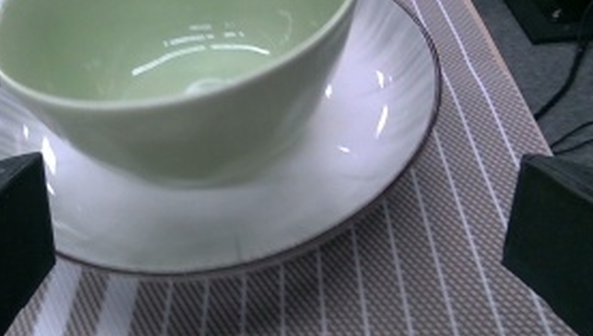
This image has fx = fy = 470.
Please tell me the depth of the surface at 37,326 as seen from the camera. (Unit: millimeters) 153 millimeters
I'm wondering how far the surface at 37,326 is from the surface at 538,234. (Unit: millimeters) 153 millimeters
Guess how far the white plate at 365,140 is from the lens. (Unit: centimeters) 18.8 centimeters
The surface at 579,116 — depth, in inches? 44.4 inches
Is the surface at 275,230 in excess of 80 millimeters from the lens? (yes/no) yes
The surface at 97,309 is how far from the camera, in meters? 0.156 meters
